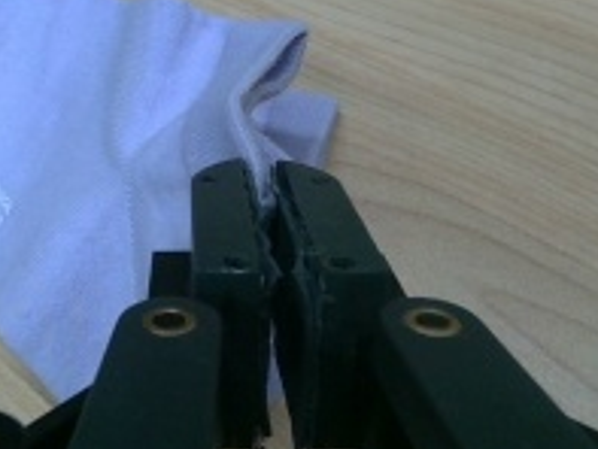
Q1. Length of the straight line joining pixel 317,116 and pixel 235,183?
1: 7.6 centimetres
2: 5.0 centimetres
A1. 1

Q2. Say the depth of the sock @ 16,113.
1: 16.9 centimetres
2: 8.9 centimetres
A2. 1

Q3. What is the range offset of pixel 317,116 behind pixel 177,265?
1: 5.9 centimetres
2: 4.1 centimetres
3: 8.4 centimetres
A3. 3

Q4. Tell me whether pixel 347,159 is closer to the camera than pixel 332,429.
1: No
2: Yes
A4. 1

